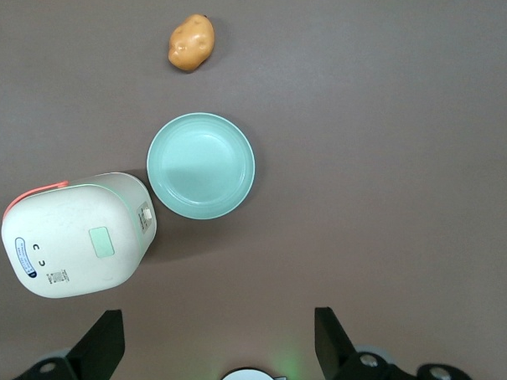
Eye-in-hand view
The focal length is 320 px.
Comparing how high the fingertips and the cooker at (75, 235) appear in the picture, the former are lower.
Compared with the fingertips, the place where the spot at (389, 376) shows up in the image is lower.
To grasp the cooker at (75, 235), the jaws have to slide left.
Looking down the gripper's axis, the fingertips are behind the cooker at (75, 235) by 11.7 in.
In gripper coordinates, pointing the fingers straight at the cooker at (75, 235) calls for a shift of 9.0 in to the left and 1.8 in down.
